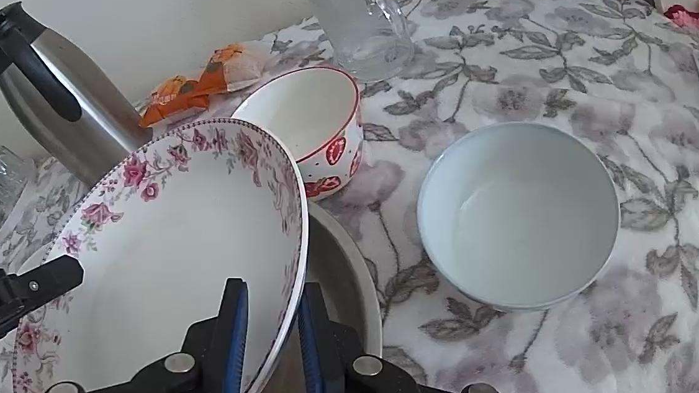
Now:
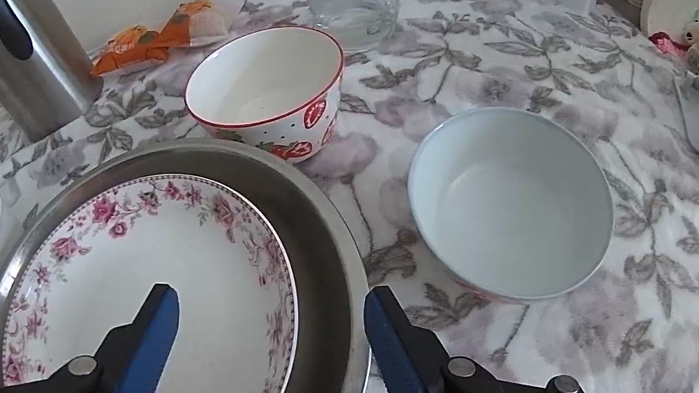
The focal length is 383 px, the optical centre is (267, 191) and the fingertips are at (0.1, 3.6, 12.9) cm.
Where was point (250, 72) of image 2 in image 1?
[277, 118]
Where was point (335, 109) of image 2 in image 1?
[357, 142]
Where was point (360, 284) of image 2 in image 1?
[371, 304]
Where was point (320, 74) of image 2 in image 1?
[337, 113]
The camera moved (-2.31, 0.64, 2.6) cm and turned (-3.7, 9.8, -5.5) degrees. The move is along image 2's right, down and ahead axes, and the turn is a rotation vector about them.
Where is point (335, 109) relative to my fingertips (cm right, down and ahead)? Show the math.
Match in image 1: (357, 142)
Lens distortion: small
Corrected for the turn = (357, 142) rotated by (3.7, -9.8, 5.5) degrees = (296, 124)
Parallax in x = 296 - 335 = -39 px
Pixels from centre = 296 - 267 = 29 px
Depth = (focal length · move right - pixels from centre · move ahead) / parallax = (383 · (-2.31) - 29 · 2.6) / (-39) = (-884.73 - 75.4) / (-39) = -960.13 / (-39) = 24.6 cm
Right of the camera ≈ 4.5 cm
Down from the camera ≈ -5.4 cm
From the fingertips = (right, down, depth) - fingertips = (4.5, -5.4, 24.6) - (0.1, 3.6, 12.9) = (4.4, -9.0, 11.7) cm
Would closing now pinch that exact spot? no
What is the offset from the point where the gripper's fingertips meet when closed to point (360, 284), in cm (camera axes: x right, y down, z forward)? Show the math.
Match in image 1: (371, 304)
Lens distortion: small
Corrected for the turn = (371, 304) rotated by (3.7, -9.8, 5.5) degrees = (293, 281)
Parallax in x = 293 - 360 = -67 px
Pixels from centre = 293 - 267 = 26 px
Depth = (focal length · move right - pixels from centre · move ahead) / parallax = (383 · (-2.31) - 26 · 2.6) / (-67) = (-884.73 - 67.6) / (-67) = -952.33 / (-67) = 14.2 cm
Right of the camera ≈ 3.6 cm
Down from the camera ≈ 3.6 cm
From the fingertips = (right, down, depth) - fingertips = (3.6, 3.6, 14.2) - (0.1, 3.6, 12.9) = (3.5, 0.0, 1.3) cm
Would closing now pinch that exact spot? maybe
